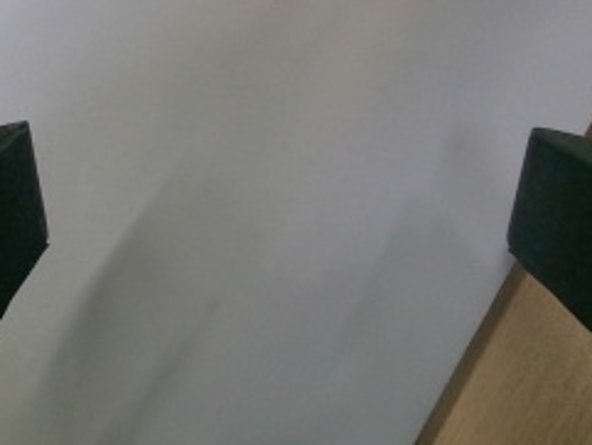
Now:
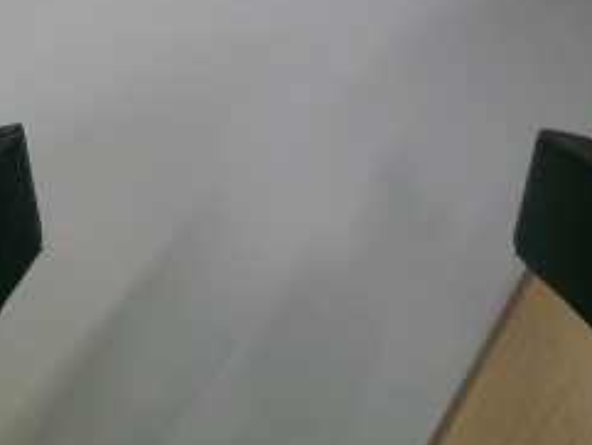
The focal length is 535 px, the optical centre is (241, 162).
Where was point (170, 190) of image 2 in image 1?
[145, 145]
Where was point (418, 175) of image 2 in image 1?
[422, 103]
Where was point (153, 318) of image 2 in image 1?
[132, 285]
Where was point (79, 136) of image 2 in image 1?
[46, 95]
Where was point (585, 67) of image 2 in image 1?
out of view
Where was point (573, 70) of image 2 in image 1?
out of view
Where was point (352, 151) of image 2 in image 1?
[345, 82]
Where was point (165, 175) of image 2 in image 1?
[139, 129]
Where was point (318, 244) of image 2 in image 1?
[308, 191]
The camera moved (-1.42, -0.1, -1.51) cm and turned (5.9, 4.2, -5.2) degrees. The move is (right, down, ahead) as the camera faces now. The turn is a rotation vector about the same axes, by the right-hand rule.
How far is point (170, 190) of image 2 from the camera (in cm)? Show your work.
In image 1: (145, 145)
Lens distortion: small
With the camera's turn undone = (145, 145) rotated by (-5.9, -4.2, 5.2) degrees = (103, 190)
Shift in x = 103 - 170 = -67 px
Pixels from centre = 103 - 241 = -138 px
Depth = (focal length · move right - pixels from centre · move ahead) / shift = (535 · (-1.42) - (-138) · (-1.51)) / (-67) = (-759.7 - 208.38) / (-67) = -968.08 / (-67) = 14.4 cm
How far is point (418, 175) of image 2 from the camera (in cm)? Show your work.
In image 1: (422, 103)
Lens distortion: small
With the camera's turn undone = (422, 103) rotated by (-5.9, -4.2, 5.2) degrees = (381, 173)
Shift in x = 381 - 418 = -37 px
Pixels from centre = 381 - 241 = 140 px
Depth = (focal length · move right - pixels from centre · move ahead) / shift = (535 · (-1.42) - 140 · (-1.51)) / (-37) = (-759.7 - (-211.4)) / (-37) = -548.3 / (-37) = 14.8 cm
